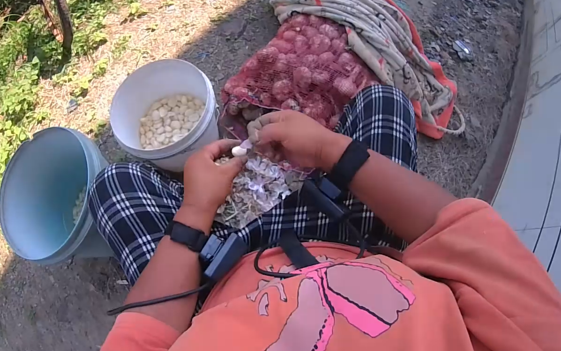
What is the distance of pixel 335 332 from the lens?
0.621ft

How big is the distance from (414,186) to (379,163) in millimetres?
52

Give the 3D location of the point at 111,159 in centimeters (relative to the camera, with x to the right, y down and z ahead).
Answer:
(-55.0, -6.6, 83.4)

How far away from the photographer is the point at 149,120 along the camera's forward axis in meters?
0.771

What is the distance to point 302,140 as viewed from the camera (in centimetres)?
35.3

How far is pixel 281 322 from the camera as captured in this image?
0.221 metres

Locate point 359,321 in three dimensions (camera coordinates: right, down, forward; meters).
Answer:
(0.061, 0.103, 0.185)

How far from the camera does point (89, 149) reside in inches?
19.75

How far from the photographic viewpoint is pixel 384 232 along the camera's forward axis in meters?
0.397

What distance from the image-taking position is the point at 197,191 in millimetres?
361

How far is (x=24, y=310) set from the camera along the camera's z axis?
634 mm

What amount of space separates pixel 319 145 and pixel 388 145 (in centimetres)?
14.1

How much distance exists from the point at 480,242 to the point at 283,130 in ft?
0.850

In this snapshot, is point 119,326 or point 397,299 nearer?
point 397,299

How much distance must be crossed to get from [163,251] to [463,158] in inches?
38.61

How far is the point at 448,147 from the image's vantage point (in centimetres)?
89.7

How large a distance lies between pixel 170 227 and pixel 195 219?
0.034m

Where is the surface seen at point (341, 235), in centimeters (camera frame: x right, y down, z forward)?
(9.3, 8.6, 41.7)

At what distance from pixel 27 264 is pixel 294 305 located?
1049 millimetres
